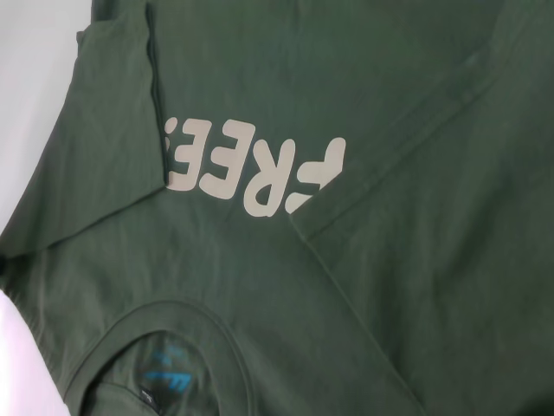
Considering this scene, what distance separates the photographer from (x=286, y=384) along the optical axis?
0.927 feet

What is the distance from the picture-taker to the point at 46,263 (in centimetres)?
46.8

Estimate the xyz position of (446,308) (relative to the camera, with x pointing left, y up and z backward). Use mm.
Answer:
(-74, -44, -239)

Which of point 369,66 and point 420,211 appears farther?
point 369,66

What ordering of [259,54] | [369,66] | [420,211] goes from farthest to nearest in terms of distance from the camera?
1. [259,54]
2. [369,66]
3. [420,211]

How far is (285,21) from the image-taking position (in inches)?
13.95

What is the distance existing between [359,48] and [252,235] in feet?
0.421

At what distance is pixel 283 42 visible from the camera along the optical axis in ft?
1.151

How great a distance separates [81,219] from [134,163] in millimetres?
74

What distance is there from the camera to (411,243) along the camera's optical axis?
257 mm

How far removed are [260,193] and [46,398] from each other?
0.254 metres

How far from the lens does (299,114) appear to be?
327 mm

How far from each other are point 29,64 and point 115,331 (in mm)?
379

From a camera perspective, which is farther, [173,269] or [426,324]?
[173,269]

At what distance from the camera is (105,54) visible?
0.491m

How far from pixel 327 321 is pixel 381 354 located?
0.115ft

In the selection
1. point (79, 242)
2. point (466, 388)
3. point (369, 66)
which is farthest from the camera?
point (79, 242)

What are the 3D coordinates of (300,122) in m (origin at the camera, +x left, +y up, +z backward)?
(-0.012, 0.054, -0.324)

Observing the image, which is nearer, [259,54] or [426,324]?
[426,324]

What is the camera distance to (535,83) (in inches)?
9.41

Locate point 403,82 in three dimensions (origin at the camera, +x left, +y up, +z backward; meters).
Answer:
(-0.065, 0.068, -0.283)

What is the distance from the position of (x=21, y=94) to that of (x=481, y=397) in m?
0.576

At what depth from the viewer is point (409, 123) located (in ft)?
0.901
